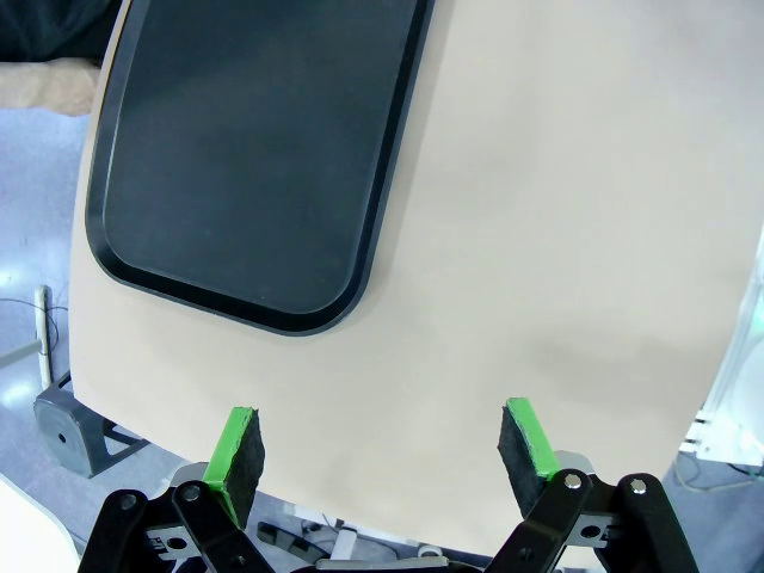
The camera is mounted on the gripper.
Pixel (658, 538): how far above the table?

23.6 cm

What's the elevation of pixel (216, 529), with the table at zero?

24.2 cm

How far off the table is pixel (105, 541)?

25.4 cm

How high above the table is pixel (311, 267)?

0.0 cm

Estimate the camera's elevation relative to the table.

30.1 cm

